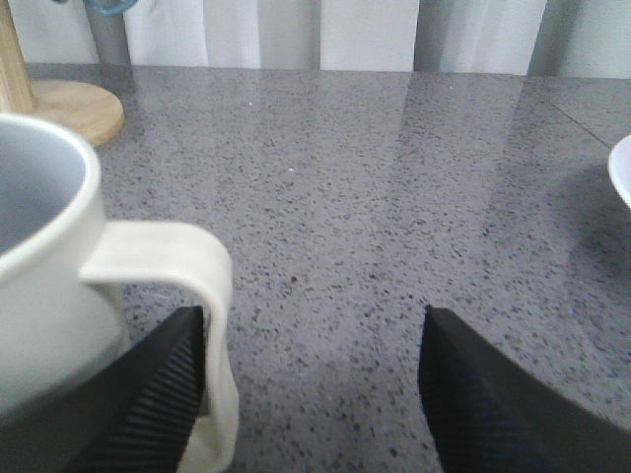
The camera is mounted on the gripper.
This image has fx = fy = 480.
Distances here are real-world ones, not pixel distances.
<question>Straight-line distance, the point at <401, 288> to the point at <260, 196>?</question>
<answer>10.4 cm</answer>
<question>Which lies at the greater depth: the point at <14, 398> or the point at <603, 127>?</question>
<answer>The point at <603, 127></answer>
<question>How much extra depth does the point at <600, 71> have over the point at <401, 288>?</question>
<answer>29.9 cm</answer>
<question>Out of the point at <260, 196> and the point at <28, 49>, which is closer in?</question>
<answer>The point at <260, 196></answer>
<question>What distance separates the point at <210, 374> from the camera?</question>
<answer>11.5 cm</answer>
